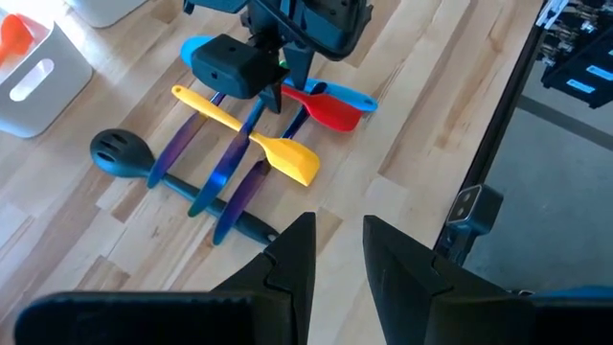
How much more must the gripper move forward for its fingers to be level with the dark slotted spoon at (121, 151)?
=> The gripper's remaining advance to be level with the dark slotted spoon at (121, 151) is 25.5 centimetres.
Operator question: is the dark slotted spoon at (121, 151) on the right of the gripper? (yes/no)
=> No.
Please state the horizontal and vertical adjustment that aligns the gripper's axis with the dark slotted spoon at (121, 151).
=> The alignment correction needed for the dark slotted spoon at (121, 151) in gripper coordinates is 23.3 centimetres left and 4.2 centimetres down.
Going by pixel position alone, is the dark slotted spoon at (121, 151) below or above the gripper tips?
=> The dark slotted spoon at (121, 151) appears above the gripper tips in the photo.
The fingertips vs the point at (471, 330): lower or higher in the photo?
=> The fingertips are higher in the photo.
